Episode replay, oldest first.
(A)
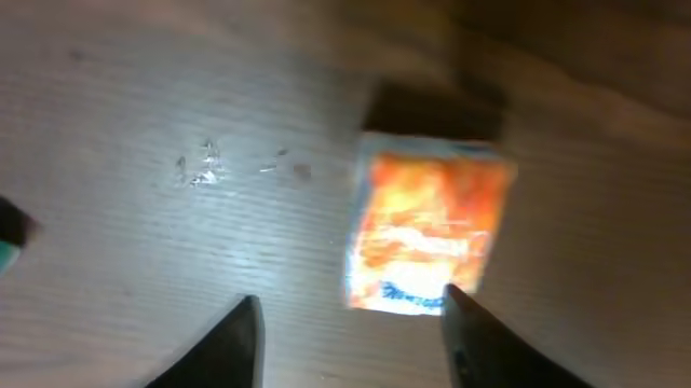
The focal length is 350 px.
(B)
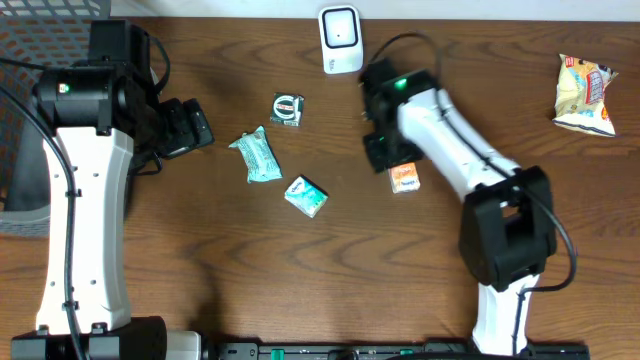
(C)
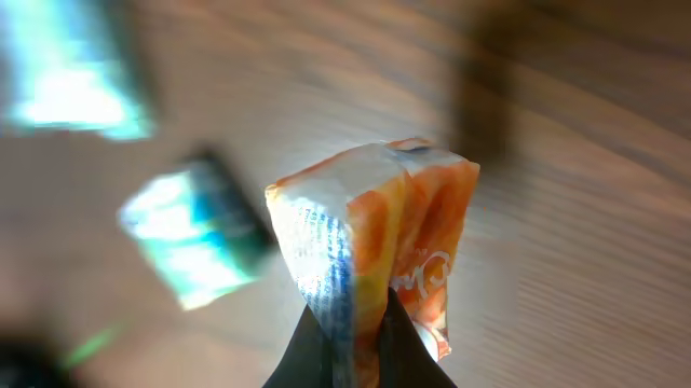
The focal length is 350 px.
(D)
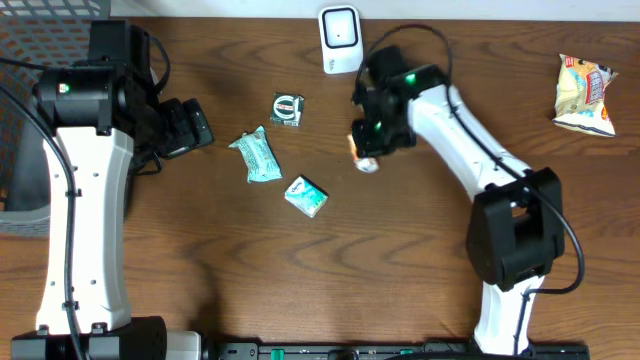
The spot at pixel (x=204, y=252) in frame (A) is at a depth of 6.4 inches.
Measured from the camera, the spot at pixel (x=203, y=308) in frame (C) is 9.9 inches away.
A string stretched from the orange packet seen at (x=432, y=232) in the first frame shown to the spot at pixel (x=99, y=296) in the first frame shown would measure 6.4 inches.
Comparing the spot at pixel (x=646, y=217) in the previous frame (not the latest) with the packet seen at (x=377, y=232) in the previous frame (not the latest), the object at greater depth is the spot at pixel (x=646, y=217) in the previous frame (not the latest).
